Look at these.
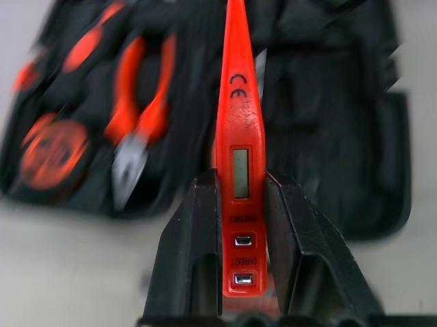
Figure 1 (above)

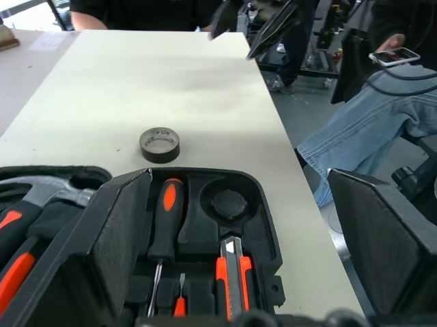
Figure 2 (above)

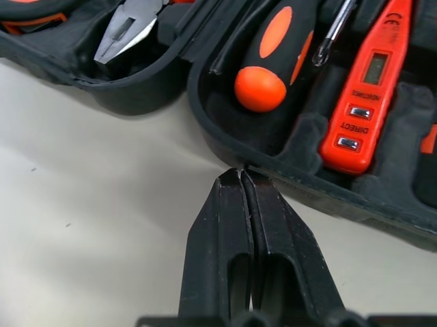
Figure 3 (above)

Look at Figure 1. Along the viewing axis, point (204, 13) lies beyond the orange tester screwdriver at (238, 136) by 12.8cm.
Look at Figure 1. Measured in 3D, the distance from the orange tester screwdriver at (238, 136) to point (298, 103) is 11.4cm.
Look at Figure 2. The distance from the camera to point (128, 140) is 35.6cm.
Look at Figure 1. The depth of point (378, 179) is 17.0cm.
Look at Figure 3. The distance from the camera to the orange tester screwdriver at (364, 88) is 10.3cm.
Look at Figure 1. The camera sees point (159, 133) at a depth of 19.0cm.
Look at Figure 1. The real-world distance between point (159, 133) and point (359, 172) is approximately 13.8cm.
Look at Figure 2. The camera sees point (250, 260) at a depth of 22.2cm.
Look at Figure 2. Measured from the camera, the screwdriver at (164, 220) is 23.9cm away.
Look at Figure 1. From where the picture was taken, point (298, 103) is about 18.7cm away.
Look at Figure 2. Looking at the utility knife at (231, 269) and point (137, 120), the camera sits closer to the utility knife at (231, 269).
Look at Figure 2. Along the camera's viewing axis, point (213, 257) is 22.9cm out.
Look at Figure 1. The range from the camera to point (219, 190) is 8.3cm.
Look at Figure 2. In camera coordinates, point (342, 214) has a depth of 9.4cm.
